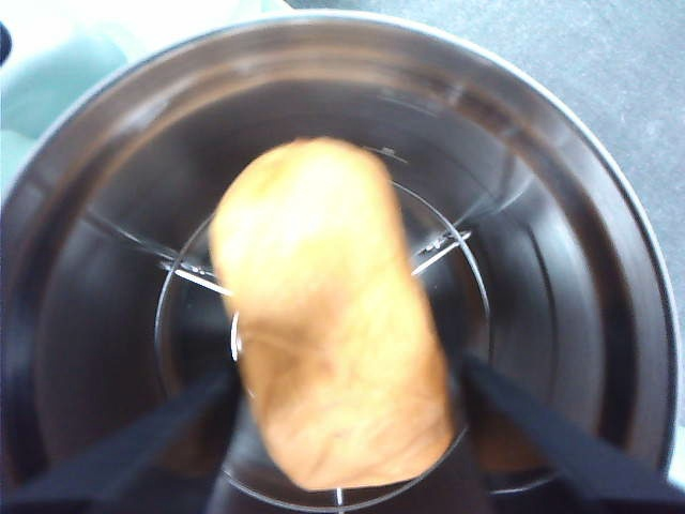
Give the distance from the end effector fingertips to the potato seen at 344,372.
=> 1.4 cm
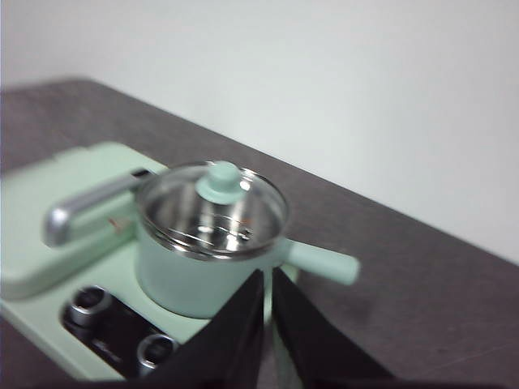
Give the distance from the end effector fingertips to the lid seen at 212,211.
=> 32.3 cm
